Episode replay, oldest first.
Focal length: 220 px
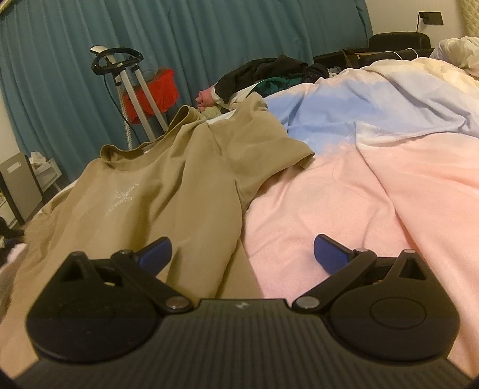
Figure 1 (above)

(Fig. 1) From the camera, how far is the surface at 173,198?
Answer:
9.8in
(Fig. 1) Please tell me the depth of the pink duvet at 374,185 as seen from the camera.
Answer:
6.8in
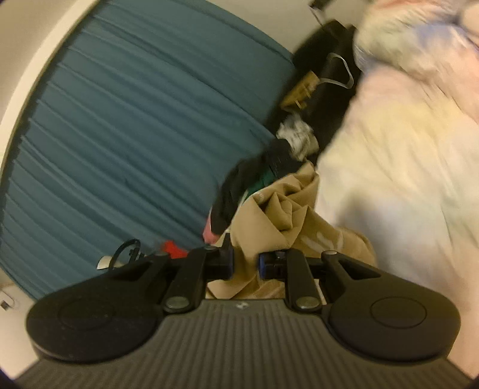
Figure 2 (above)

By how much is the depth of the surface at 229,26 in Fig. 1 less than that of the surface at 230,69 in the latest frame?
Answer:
10.0in
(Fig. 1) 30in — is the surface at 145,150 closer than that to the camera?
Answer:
yes
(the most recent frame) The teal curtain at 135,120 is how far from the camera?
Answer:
53.1in
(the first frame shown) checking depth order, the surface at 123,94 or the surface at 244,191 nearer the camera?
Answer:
the surface at 244,191
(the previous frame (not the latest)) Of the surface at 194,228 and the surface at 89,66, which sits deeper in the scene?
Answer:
the surface at 89,66
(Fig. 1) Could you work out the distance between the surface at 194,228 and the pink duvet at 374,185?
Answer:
6.5in
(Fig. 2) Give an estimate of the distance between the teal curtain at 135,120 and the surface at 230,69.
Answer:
30.0in
